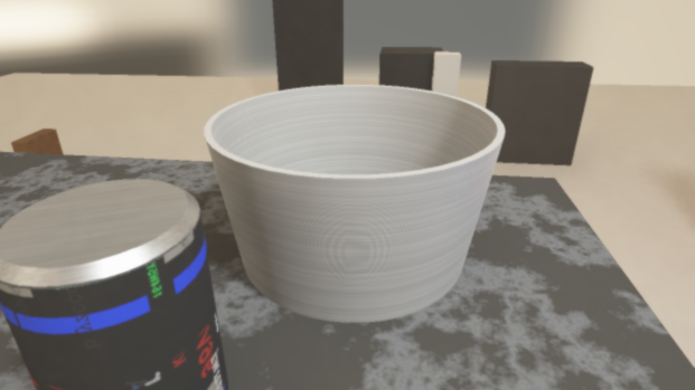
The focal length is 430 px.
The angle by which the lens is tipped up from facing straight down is 63 deg.
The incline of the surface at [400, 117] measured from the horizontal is 82 deg.
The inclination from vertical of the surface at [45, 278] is 45 deg.
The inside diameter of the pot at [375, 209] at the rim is 0.19 metres.
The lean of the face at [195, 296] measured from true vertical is 0 deg.
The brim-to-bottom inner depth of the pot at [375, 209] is 0.10 metres.
